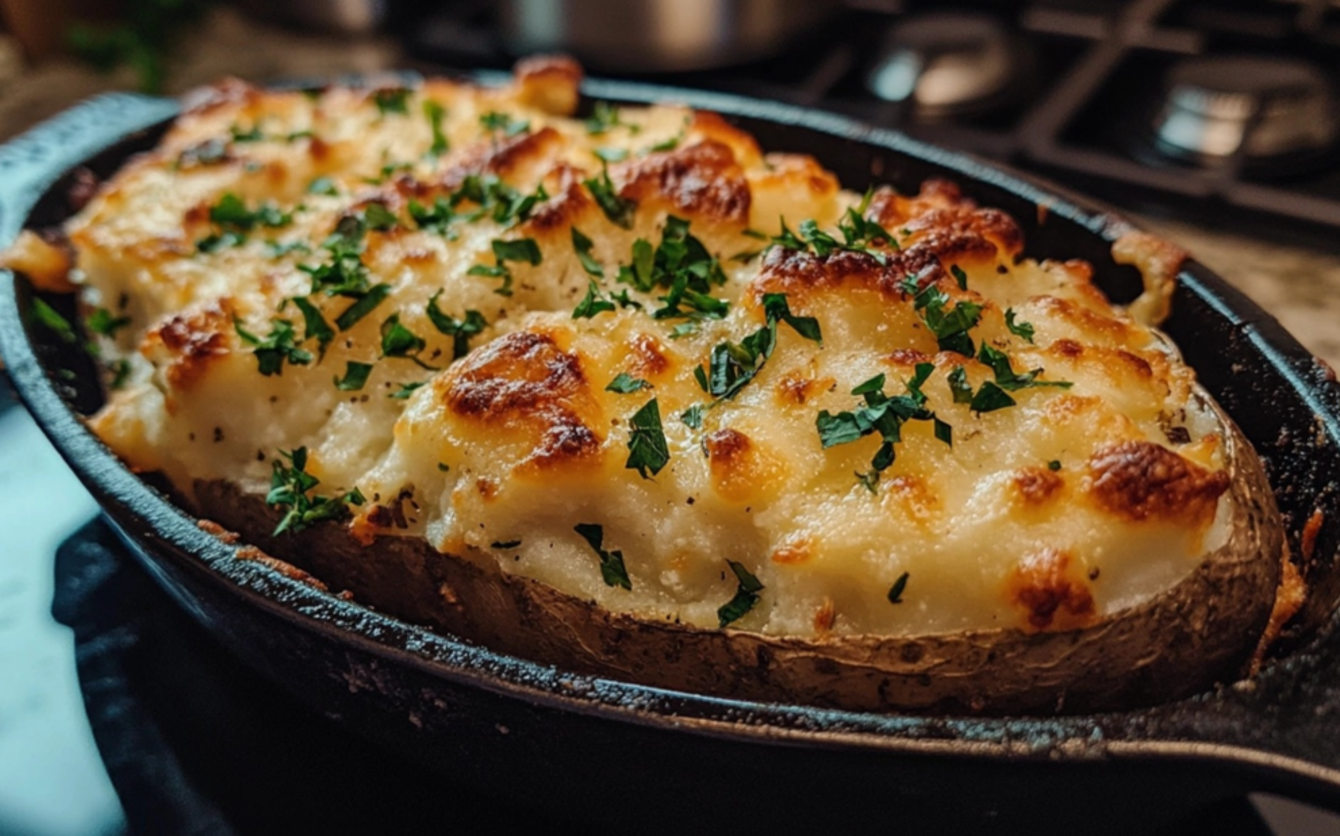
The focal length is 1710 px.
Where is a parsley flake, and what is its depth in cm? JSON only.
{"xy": [880, 421], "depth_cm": 18.3}
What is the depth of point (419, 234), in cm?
22.4
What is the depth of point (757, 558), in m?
0.184
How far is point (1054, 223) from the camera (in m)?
0.234
